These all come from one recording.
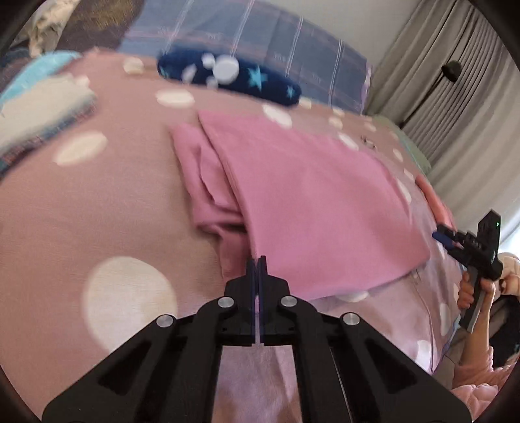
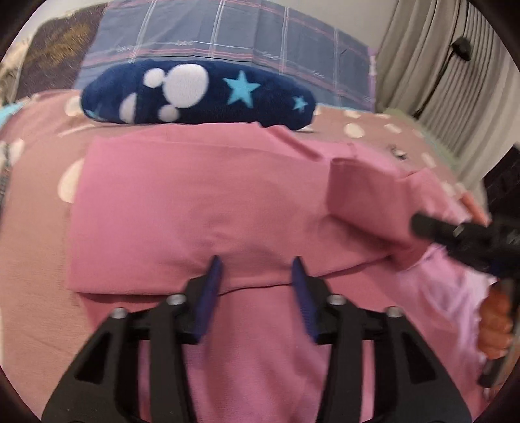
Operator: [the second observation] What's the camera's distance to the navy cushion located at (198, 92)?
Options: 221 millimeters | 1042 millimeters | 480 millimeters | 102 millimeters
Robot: 221 millimeters
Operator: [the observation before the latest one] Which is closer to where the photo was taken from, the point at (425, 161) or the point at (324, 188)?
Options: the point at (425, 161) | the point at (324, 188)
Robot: the point at (324, 188)
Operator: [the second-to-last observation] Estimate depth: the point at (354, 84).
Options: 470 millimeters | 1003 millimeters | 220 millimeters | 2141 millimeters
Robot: 1003 millimeters
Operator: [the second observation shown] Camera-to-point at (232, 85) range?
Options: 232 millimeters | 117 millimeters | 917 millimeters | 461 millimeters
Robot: 232 millimeters
